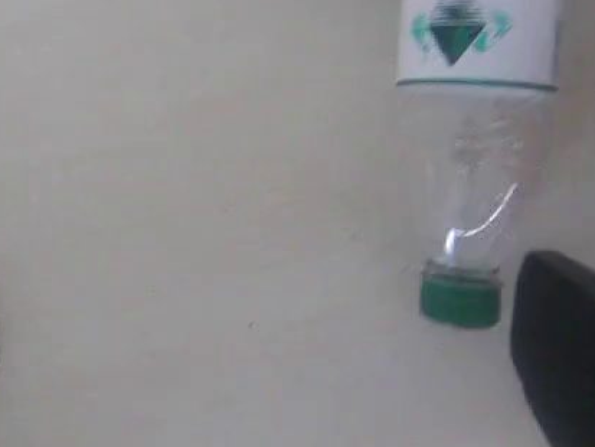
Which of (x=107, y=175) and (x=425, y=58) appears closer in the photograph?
(x=425, y=58)

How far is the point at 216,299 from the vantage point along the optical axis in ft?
1.119

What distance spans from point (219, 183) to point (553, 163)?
0.154 metres

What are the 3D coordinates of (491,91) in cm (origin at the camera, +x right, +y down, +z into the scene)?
(7.4, -5.0, 27.2)

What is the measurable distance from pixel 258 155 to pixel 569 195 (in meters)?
0.143

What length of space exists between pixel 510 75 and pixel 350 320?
0.134 metres

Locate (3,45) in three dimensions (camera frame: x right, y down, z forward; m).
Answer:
(-0.144, -0.087, 0.337)

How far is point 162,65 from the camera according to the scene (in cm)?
33.5

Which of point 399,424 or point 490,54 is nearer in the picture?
point 490,54

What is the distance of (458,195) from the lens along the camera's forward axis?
1.007 feet

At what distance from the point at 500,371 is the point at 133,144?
202mm

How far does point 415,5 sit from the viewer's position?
0.930ft

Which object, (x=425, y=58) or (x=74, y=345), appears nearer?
(x=425, y=58)

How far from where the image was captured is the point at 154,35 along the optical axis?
0.334 metres

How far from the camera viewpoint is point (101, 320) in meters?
0.344

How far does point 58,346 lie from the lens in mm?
345

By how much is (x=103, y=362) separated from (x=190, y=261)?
0.213ft

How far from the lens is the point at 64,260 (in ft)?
1.125

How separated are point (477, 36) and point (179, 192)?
154 mm

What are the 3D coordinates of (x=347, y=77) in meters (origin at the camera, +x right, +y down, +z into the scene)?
(0.024, -0.069, 0.332)

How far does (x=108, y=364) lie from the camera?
34.5 centimetres
